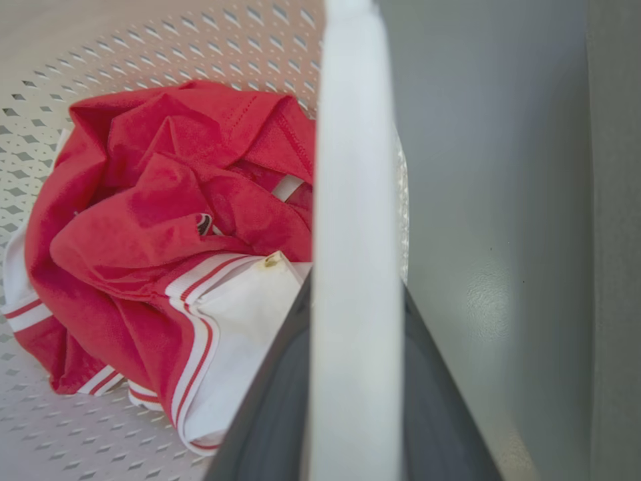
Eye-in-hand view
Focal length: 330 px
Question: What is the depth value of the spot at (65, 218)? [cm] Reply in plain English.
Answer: Measured from the camera, the spot at (65, 218) is 16.7 centimetres away.

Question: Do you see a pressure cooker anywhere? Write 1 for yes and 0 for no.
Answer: 0

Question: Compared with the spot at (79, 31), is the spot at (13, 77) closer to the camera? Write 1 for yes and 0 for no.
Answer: 0

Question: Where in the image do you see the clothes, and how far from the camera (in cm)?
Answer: (164, 227), 14.2 centimetres

